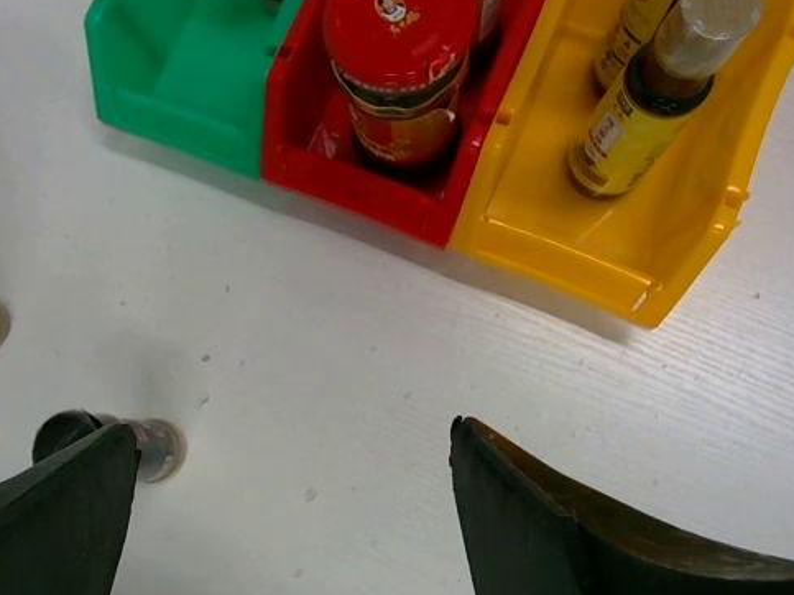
lateral correction for the short bottle near [668, 81]: Right 0.15 m
gripper advance to level with the short bottle near [668, 81]: 0.17 m
the yellow bin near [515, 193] side-to-side offset from the gripper axis: Right 0.13 m
the yellow bin forward offset from fingertips along the approach axis: 0.24 m
